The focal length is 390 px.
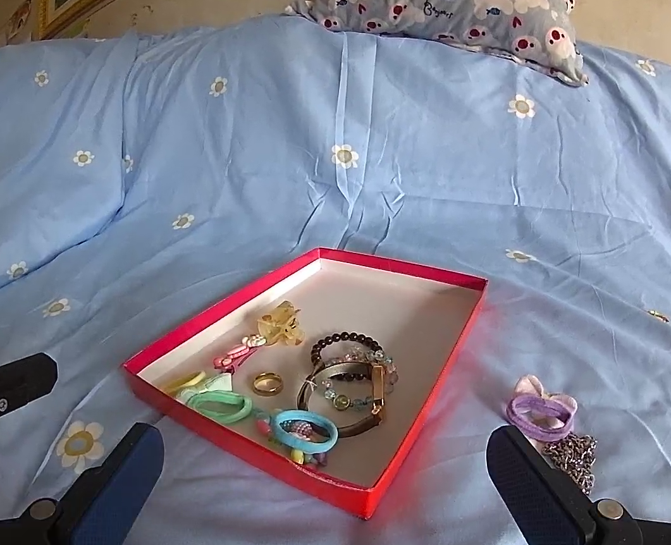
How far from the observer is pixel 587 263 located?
445mm

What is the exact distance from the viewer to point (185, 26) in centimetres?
94.9

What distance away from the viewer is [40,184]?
2.161 ft

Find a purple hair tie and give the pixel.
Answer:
(540, 410)

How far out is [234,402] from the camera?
0.26 meters

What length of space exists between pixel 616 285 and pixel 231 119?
712 mm

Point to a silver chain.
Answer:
(572, 454)

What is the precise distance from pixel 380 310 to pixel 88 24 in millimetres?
1611

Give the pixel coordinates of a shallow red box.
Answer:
[432,379]

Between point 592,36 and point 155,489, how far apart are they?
0.96 meters

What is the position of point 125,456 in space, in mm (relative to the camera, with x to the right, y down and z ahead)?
(-51, 44, 77)

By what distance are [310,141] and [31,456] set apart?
607 millimetres

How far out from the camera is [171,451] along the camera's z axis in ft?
0.71

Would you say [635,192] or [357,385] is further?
[635,192]

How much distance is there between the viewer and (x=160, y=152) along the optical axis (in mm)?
783

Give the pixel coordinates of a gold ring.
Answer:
(267,382)

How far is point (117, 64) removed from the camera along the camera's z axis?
82.2 centimetres

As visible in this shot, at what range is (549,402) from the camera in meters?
0.23

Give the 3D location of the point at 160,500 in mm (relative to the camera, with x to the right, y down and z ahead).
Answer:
(-101, 129, 179)

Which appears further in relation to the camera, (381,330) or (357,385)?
(381,330)

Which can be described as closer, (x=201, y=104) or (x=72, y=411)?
(x=72, y=411)
